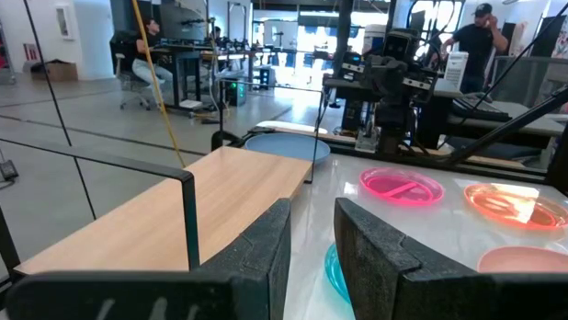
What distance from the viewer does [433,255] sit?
0.209ft

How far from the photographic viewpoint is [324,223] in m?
0.457

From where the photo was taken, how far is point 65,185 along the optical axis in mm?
2097

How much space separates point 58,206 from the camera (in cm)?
184.5

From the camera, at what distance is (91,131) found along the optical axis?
3177 millimetres

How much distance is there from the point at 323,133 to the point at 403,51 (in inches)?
15.30

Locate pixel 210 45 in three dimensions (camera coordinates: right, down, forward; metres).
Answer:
(-0.984, -1.521, 3.963)

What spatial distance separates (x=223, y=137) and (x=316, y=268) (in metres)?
0.478

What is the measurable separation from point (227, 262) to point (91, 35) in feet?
21.878

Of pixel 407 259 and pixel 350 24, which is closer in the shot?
pixel 407 259

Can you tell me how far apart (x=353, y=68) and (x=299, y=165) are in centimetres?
22.3

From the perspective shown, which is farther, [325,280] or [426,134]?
[426,134]

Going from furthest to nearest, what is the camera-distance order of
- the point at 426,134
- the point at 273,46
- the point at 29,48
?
the point at 29,48, the point at 273,46, the point at 426,134

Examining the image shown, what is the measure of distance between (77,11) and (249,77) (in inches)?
130.95

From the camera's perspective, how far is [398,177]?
62.1 cm

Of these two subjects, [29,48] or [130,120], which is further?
[29,48]

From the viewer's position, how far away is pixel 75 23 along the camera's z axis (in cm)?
509.0

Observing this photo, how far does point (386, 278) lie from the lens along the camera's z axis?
2.46 inches

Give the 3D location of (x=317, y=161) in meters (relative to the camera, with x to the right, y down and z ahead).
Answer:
(0.072, 0.003, 0.642)

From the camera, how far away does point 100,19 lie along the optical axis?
210.62 inches

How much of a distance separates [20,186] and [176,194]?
7.627 feet

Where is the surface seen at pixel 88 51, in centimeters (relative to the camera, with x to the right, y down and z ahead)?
(-351.2, -195.7, 533.7)

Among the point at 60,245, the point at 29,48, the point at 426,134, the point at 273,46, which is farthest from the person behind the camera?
the point at 29,48
